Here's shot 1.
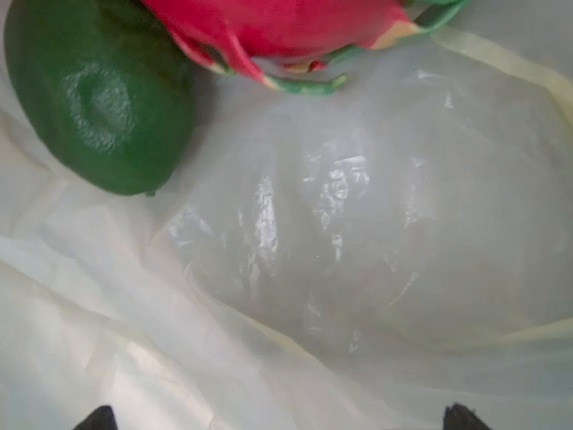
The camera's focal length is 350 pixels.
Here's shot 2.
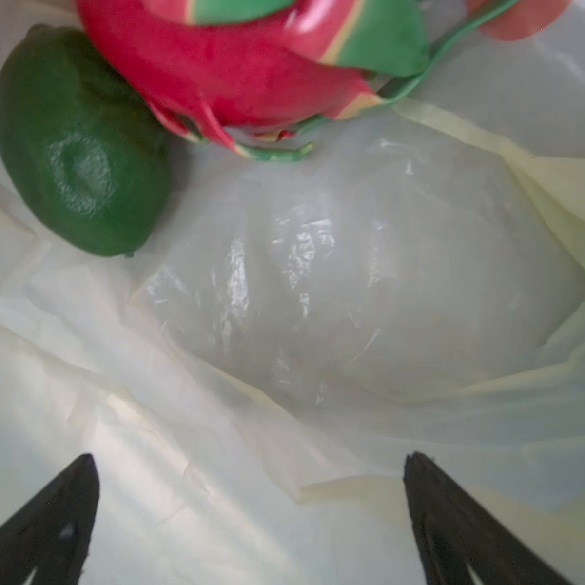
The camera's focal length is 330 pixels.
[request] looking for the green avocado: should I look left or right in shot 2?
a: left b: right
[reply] a
